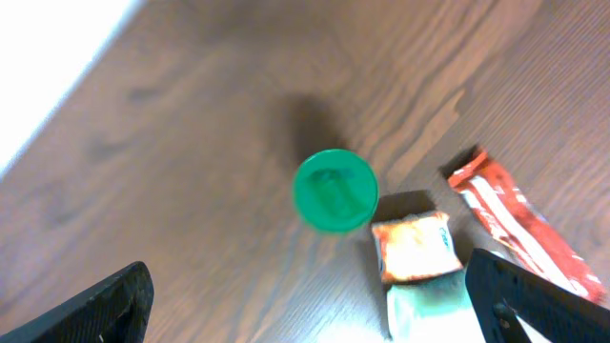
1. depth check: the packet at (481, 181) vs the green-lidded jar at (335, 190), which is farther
the packet
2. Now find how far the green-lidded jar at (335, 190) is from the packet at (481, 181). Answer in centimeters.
15.2 cm
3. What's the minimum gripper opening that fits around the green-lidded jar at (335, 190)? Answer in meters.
0.065 m
